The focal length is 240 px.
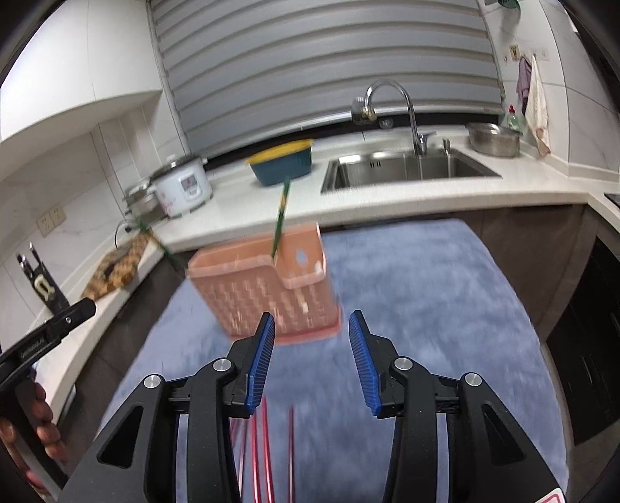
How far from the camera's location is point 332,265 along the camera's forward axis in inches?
18.30

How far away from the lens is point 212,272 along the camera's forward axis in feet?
0.91

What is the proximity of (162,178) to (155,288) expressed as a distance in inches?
17.22

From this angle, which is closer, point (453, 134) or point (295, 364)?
point (295, 364)

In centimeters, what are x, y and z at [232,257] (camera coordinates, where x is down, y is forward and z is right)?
(-0.4, 33.7, -11.5)

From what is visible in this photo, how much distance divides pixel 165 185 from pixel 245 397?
98.3 centimetres

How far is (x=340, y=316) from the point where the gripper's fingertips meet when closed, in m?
0.23

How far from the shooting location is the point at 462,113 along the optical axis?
2.721 feet

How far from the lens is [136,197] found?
87.6 centimetres

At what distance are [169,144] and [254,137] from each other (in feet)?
1.69

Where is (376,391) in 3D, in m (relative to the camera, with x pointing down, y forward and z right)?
(0.043, 0.068, 0.021)

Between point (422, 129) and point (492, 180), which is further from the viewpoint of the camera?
point (422, 129)

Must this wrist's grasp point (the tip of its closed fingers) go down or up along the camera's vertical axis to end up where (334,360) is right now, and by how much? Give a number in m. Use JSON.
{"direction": "down", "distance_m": 0.093}

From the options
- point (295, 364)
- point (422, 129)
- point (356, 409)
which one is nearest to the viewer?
point (356, 409)

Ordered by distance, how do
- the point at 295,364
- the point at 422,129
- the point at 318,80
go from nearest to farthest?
the point at 295,364 < the point at 318,80 < the point at 422,129

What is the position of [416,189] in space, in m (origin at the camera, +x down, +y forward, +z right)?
(-0.181, 0.554, 0.268)

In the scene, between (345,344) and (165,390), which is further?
(345,344)

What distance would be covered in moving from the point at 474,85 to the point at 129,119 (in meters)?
1.77

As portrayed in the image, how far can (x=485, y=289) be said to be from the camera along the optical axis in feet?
0.99

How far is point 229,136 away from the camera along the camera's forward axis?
3.436 ft

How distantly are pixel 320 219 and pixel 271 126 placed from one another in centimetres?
71.9

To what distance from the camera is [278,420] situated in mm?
239

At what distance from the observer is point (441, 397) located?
0.207 feet

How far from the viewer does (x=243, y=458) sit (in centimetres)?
20.0

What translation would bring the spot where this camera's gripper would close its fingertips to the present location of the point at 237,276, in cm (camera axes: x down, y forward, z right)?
(-1.8, 14.7, -8.9)

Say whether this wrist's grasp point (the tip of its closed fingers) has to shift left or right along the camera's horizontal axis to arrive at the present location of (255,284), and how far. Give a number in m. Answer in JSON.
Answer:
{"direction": "left", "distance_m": 0.068}

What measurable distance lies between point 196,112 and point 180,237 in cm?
76.6
